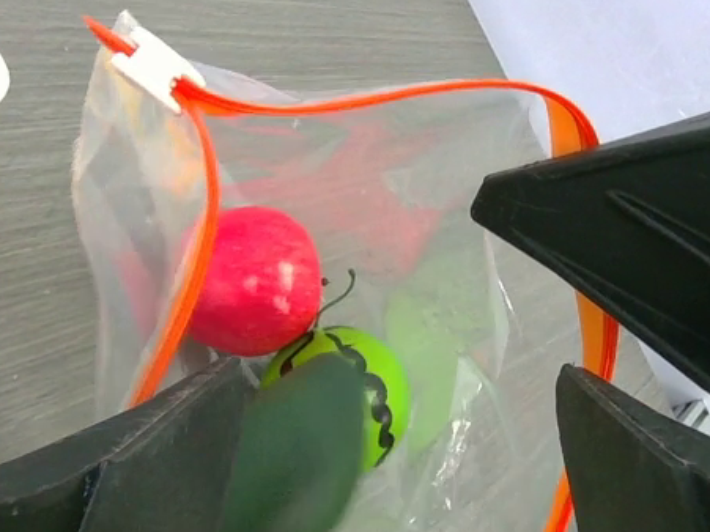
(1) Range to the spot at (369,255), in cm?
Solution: approximately 46.2 cm
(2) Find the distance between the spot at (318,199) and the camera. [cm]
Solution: approximately 45.4 cm
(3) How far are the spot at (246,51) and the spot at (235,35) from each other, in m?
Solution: approximately 0.014 m
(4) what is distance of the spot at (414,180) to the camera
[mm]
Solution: approximately 530 mm
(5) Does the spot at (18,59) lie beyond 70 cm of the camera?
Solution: nope
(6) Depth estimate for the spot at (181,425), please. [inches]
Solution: approximately 4.3 in
